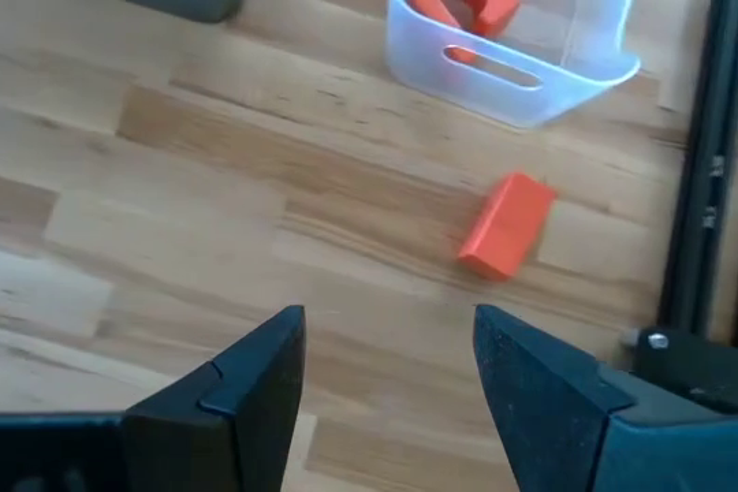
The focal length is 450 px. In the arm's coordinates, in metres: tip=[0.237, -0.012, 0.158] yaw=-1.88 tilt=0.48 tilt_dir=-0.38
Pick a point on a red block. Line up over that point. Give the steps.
Red block: pixel (506, 224)
Going straight down, the gripper lands at: (360, 309)
Offset right in the image ~ 0.087 m
Offset up in the image ~ 0.051 m
Image right, in the arm's axes = (cos(yaw), sin(yaw)) = (cos(-1.88), sin(-1.88)) = (-0.304, -0.953)
Image up, in the arm's axes = (-sin(yaw), cos(yaw)) = (0.953, -0.304)
Move = offset right * image right + offset up * image up = 0.087 * (-0.304, -0.953) + 0.051 * (0.953, -0.304) = (0.022, -0.098) m
Goal = tip + move = (0.237, -0.012) + (0.022, -0.098) = (0.259, -0.110) m
Distance to move = sqrt(0.022**2 + (-0.098)**2) = 0.100 m
Lined up to begin with (within 0.02 m)? 0.100 >= 0.02, so no
